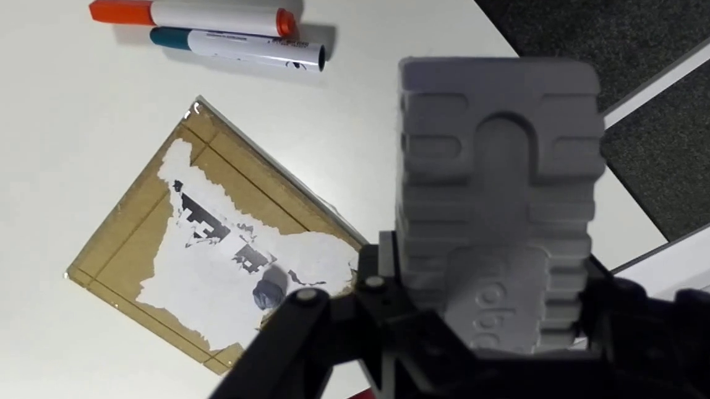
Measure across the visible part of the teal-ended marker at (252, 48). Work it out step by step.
Real size: about 12.3 cm
Edges: (150, 33), (325, 59)
Size in the image = sqrt((325 - 150)^2 + (59 - 33)^2) = 177 px
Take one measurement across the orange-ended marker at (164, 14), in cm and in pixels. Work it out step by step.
Real size: about 13.9 cm
Edges: (90, 10), (295, 23)
Size in the image = sqrt((295 - 90)^2 + (23 - 10)^2) = 205 px
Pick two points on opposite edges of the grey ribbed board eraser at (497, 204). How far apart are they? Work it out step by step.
Real size: about 5.7 cm
Edges: (397, 202), (593, 207)
Size in the image = sqrt((593 - 397)^2 + (207 - 202)^2) = 196 px
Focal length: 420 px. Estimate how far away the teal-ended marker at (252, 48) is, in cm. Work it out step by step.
Distance = focal length * real size / size in the image = 420 * 12.3 / 177 = 29.2 cm
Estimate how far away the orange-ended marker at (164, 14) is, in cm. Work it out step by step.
Distance = focal length * real size / size in the image = 420 * 13.9 / 205 = 28.5 cm
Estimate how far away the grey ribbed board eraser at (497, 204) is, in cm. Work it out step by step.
Distance = focal length * real size / size in the image = 420 * 5.7 / 196 = 12.2 cm
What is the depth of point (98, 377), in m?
0.570
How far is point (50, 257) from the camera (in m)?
0.453
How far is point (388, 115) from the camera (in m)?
0.312
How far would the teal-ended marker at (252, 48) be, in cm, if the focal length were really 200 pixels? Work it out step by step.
Distance = focal length * real size / size in the image = 200 * 12.3 / 177 = 13.9 cm
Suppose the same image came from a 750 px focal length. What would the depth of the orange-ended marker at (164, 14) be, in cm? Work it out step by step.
Distance = focal length * real size / size in the image = 750 * 13.9 / 205 = 50.9 cm
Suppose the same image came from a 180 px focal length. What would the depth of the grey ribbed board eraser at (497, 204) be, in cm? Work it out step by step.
Distance = focal length * real size / size in the image = 180 * 5.7 / 196 = 5.2 cm
